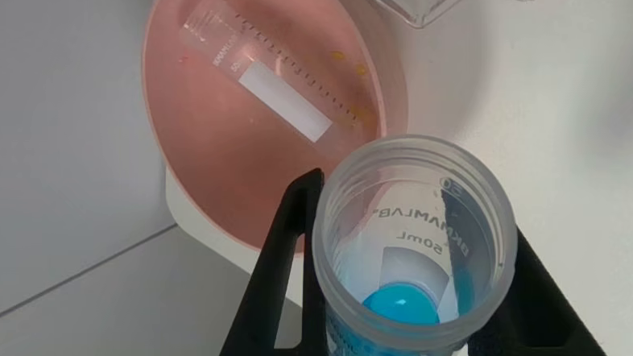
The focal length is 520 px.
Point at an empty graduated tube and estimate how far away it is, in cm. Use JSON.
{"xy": [266, 73], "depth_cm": 26.3}
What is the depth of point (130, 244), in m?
0.423
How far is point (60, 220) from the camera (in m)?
0.353
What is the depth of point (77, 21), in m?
0.300
